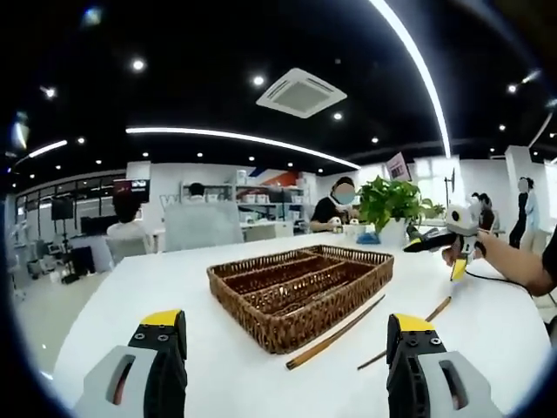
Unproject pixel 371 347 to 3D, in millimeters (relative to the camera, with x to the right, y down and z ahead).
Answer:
(96, 141, 166)

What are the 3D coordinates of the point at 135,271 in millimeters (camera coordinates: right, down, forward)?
(-495, 145, 425)

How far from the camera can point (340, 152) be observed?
4844 mm

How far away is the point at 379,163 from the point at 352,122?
2231mm

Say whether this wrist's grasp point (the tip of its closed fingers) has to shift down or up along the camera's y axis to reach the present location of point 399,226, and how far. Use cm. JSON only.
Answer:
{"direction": "up", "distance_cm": 4.8}

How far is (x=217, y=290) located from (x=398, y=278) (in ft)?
1.273

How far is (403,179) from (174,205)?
2.220 meters

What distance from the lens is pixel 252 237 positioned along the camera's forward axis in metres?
3.523

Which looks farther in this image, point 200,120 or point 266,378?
point 200,120

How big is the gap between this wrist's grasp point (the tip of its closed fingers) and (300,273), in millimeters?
297

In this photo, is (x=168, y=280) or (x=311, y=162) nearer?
(x=168, y=280)

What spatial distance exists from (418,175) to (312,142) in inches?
120.87

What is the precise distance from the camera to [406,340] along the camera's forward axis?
56mm

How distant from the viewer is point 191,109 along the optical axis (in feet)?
7.675

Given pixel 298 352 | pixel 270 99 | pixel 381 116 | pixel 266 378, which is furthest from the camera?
pixel 381 116

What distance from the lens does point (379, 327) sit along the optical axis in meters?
0.200

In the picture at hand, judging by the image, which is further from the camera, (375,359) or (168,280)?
(168,280)

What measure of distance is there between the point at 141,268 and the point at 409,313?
72.4 cm

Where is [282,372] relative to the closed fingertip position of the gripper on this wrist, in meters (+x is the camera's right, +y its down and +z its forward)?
(-0.004, 0.096, 0.018)

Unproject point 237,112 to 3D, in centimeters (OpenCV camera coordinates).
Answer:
(-92.8, -203.2, 274.3)

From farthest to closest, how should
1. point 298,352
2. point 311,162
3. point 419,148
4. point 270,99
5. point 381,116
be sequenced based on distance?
1. point 311,162
2. point 419,148
3. point 381,116
4. point 270,99
5. point 298,352

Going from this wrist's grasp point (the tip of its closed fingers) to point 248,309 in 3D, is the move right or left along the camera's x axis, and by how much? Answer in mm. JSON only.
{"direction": "left", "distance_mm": 45}

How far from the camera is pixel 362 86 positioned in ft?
6.519

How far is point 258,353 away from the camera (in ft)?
0.562

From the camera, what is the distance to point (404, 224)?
0.707m

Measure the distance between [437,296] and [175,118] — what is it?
3.887 meters

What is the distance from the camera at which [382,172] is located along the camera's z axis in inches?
192.27
